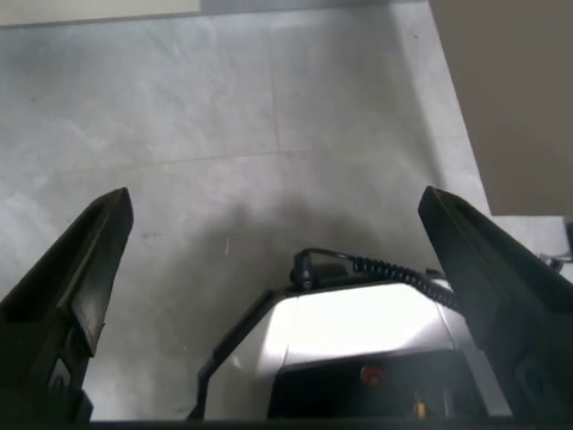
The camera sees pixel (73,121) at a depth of 63.6 cm.
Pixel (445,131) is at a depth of 76.6 cm.
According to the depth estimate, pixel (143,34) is 63.9 cm from the camera.
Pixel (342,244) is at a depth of 73.2 cm.
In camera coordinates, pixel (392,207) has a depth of 75.2 cm.
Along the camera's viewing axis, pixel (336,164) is 72.8 cm out.
